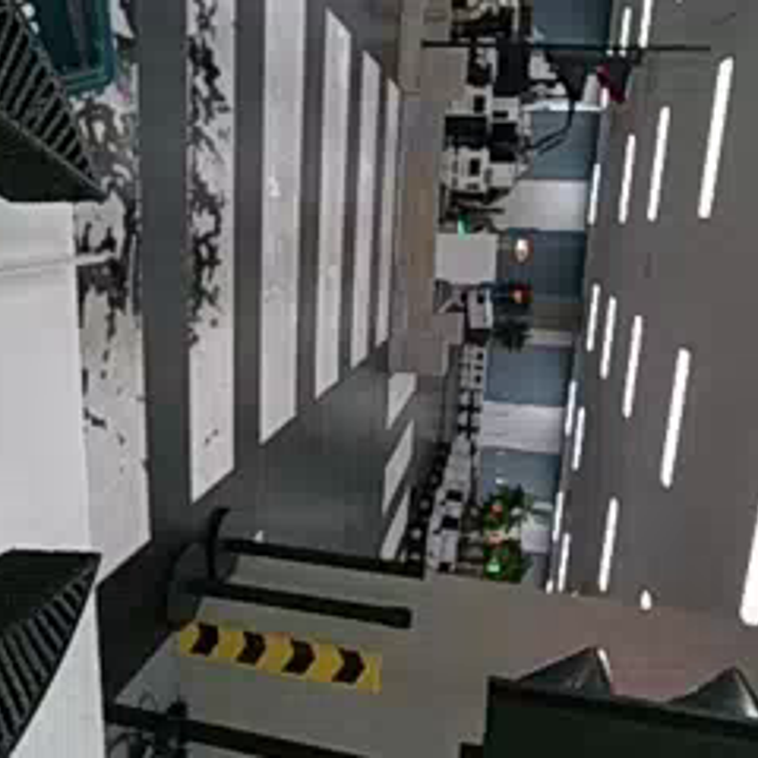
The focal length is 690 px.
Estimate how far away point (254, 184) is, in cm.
299.3
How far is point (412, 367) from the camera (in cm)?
680.8
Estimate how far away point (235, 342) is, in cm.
294.9
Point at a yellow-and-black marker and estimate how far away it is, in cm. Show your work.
Position in the image: (276, 655)
Edges: (182, 635), (380, 675)
Span in pixels = sqrt((380 - 182)**2 + (675 - 635)**2) = 202 px
True span ~ 77.5 cm
Distance = focal length * true span / span in pixels = 690 * 77.5 / 202 = 264.7 cm
